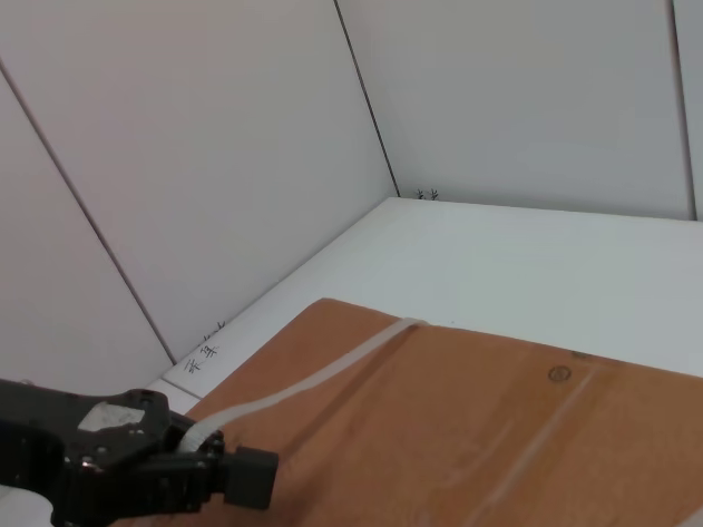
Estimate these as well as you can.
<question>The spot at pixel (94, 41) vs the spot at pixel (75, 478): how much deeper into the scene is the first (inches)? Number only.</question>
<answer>13.1</answer>
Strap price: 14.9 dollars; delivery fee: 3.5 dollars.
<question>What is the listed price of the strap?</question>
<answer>14.9 dollars</answer>
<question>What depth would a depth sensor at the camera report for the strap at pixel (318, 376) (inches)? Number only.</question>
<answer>26.3</answer>
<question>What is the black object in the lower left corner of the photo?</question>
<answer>A robot gripper</answer>
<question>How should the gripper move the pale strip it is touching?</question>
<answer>Grip it firmly and pull slowly</answer>
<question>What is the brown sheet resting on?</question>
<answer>The brown sheet is lying on a white surface.</answer>
